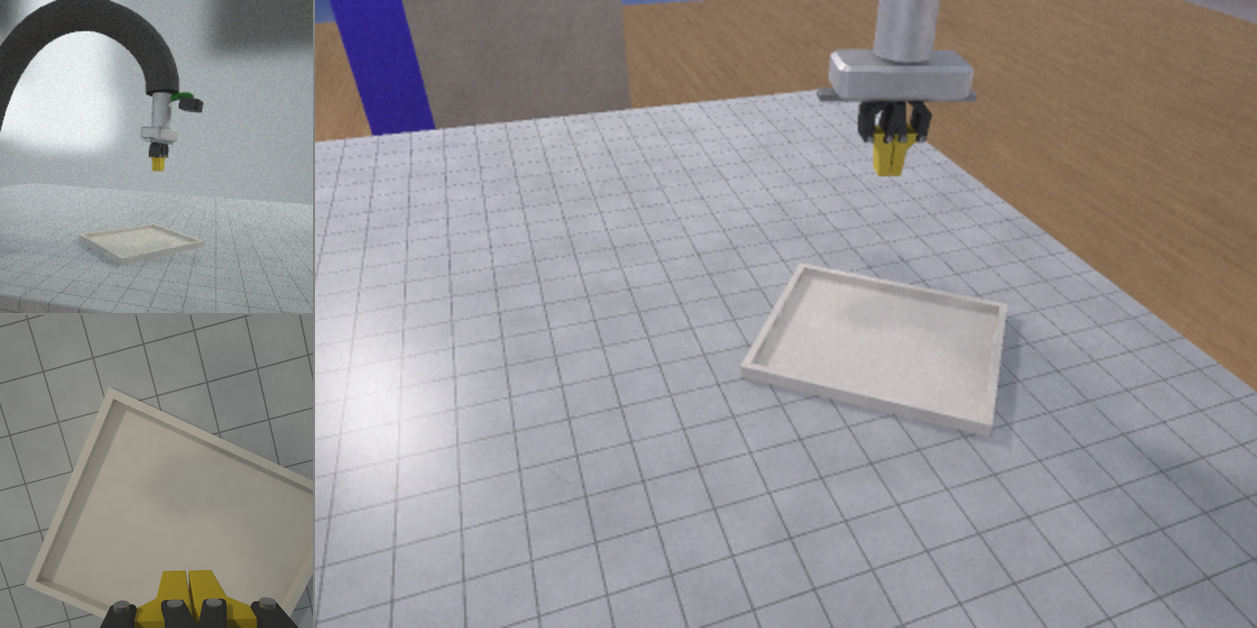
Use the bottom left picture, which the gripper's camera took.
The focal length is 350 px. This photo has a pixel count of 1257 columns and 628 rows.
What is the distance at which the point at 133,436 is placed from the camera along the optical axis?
0.28m

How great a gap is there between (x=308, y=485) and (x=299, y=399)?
2.63 inches

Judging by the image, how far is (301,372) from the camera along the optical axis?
27.0 cm

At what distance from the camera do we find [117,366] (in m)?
0.27

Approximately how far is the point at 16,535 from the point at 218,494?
169 millimetres

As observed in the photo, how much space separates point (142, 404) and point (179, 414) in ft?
0.10

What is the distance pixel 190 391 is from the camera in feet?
0.90

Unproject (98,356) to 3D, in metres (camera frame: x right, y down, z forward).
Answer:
(-0.045, -0.089, 0.273)

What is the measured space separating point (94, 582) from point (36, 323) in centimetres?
21.0

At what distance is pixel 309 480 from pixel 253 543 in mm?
67

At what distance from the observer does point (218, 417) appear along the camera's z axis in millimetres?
276

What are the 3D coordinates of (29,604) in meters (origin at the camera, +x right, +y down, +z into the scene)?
(-0.108, 0.113, 0.300)

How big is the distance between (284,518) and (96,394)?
0.592 feet

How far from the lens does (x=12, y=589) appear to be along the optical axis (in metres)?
0.30

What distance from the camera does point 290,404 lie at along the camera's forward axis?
273 mm

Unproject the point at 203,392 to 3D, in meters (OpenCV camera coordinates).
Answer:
(0.037, -0.062, 0.274)

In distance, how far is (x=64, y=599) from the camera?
0.29m

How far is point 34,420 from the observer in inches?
11.07
